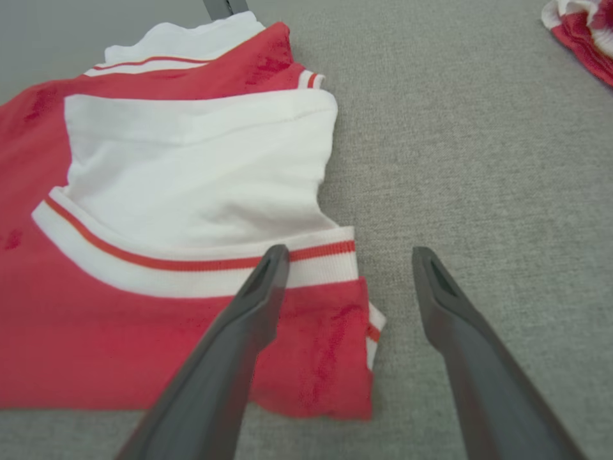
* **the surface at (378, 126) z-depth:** 15 centimetres.
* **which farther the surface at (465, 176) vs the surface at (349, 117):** The surface at (349, 117).
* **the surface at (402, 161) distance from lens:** 14 centimetres.
